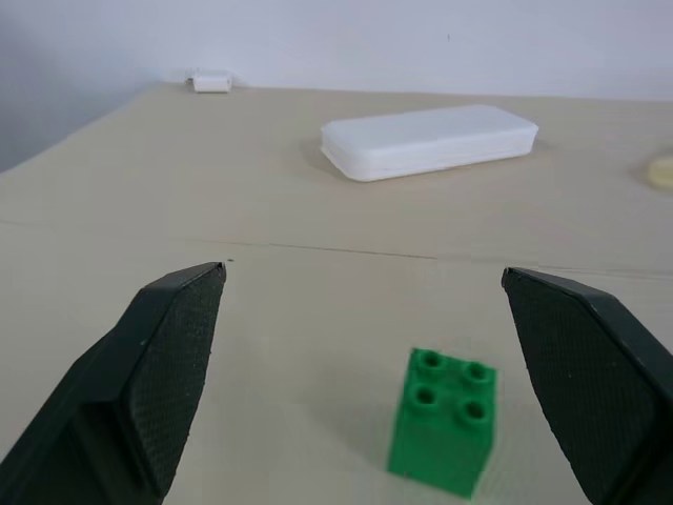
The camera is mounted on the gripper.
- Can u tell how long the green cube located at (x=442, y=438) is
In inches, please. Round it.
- Around 2 inches, longest side.
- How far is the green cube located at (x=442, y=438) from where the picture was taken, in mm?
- Depth: 139 millimetres.
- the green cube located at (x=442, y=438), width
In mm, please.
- About 32 millimetres across.
